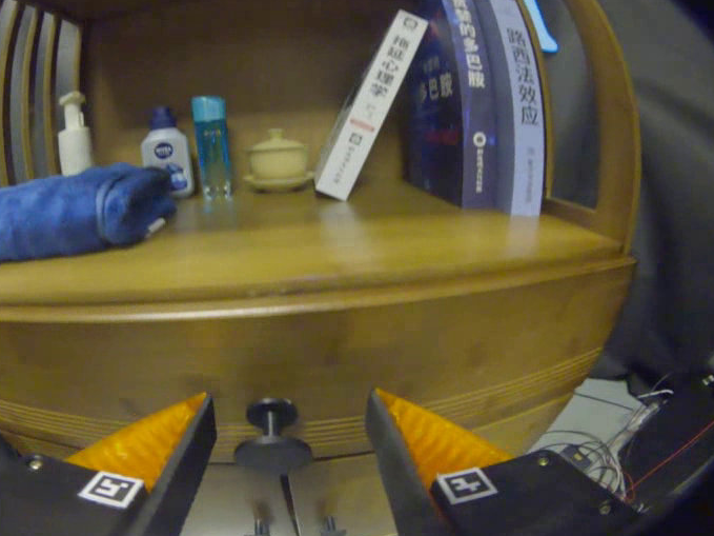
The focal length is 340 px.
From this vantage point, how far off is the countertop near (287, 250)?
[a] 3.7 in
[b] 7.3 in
[b] 7.3 in
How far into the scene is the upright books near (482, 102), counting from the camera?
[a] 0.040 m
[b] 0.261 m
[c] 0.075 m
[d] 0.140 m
[b] 0.261 m
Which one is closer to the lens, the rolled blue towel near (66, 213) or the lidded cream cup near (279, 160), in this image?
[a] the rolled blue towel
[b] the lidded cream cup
[a] the rolled blue towel
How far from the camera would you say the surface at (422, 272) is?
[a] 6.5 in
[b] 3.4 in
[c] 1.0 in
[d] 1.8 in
[a] 6.5 in
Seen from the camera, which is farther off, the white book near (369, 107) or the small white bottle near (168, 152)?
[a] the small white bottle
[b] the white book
[a] the small white bottle
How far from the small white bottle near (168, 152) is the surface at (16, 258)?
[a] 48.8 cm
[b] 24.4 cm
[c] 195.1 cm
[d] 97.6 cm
[b] 24.4 cm
